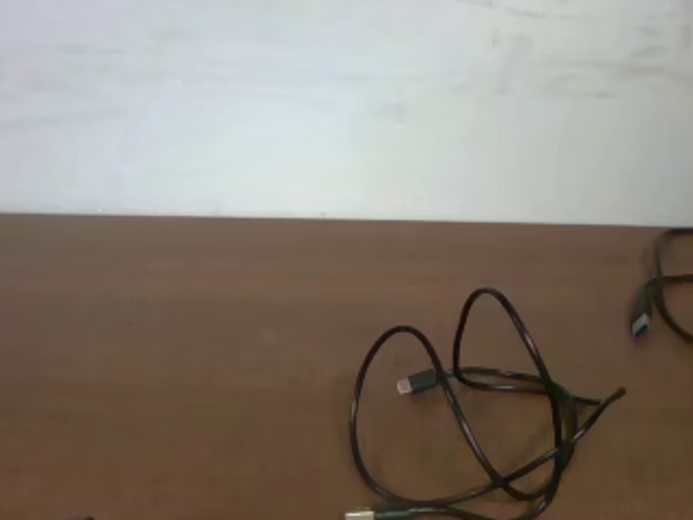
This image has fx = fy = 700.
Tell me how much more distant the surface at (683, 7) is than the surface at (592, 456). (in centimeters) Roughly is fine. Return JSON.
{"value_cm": 17}
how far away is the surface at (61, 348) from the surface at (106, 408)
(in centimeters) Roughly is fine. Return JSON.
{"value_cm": 8}
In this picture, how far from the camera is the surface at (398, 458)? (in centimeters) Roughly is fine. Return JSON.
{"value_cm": 35}
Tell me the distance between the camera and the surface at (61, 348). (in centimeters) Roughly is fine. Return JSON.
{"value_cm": 48}
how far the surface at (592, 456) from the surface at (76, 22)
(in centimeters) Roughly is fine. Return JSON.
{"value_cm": 52}
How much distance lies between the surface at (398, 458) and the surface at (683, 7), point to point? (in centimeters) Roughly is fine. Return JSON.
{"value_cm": 40}
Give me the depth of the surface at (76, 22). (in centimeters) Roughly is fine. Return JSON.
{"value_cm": 61}
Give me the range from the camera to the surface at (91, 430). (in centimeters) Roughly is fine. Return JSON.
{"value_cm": 40}
